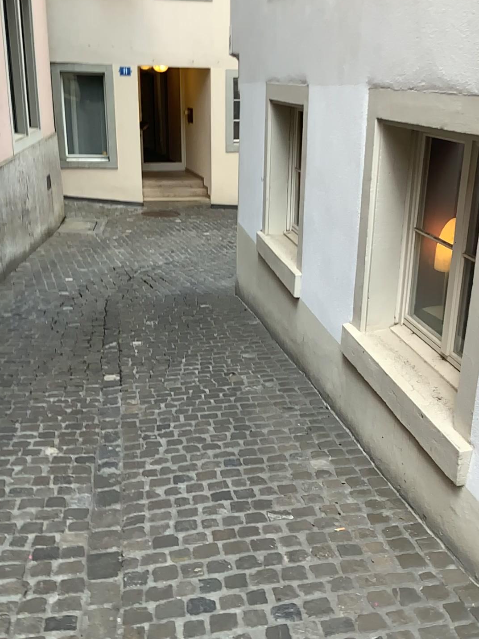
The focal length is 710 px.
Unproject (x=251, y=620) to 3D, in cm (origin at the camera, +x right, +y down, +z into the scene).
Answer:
(4, 95, 224)

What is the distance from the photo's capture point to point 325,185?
4.01 metres

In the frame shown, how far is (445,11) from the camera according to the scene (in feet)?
8.15

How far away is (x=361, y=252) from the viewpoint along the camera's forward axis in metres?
3.43

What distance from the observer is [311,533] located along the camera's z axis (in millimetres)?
2724

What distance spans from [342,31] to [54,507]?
2668mm

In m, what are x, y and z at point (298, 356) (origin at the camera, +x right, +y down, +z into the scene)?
(0.39, 0.24, 4.67)

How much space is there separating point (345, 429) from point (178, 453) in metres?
0.88

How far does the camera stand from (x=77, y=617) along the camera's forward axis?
7.53 feet

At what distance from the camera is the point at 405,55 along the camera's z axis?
2851mm

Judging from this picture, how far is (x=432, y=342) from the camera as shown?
3.23 meters

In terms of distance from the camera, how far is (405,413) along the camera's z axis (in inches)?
116

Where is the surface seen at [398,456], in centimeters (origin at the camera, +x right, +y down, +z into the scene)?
(68, 59, 302)

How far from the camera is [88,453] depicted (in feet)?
11.5

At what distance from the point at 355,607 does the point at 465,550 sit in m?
0.47

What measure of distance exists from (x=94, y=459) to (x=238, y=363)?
1554 mm

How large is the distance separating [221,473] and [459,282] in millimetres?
1375

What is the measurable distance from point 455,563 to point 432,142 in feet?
6.30
